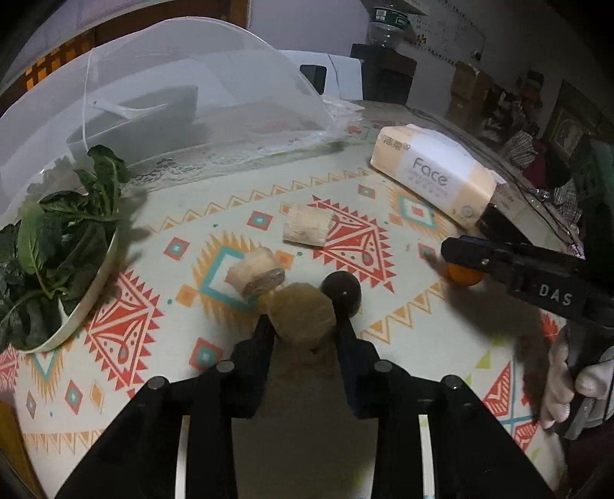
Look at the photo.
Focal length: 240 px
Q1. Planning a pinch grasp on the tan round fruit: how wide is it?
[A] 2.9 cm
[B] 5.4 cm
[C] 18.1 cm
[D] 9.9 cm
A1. A

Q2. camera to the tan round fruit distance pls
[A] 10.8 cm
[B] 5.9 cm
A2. A

